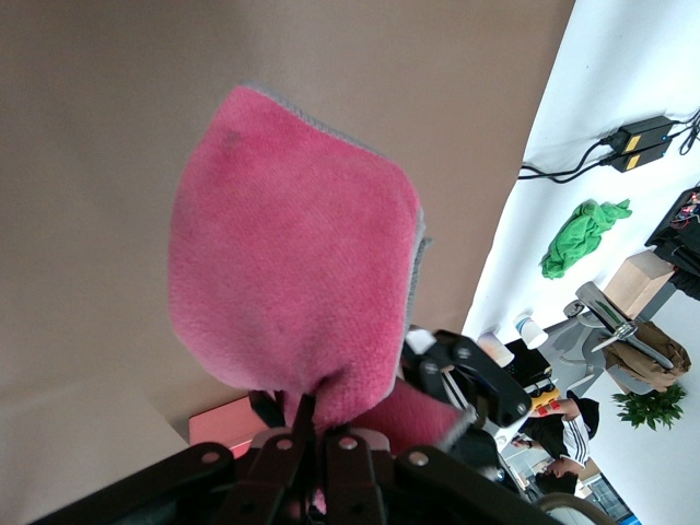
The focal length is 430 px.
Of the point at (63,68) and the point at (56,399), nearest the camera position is the point at (63,68).
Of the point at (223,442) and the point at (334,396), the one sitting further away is the point at (223,442).
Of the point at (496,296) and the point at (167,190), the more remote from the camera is the point at (496,296).
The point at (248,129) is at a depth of 17cm.
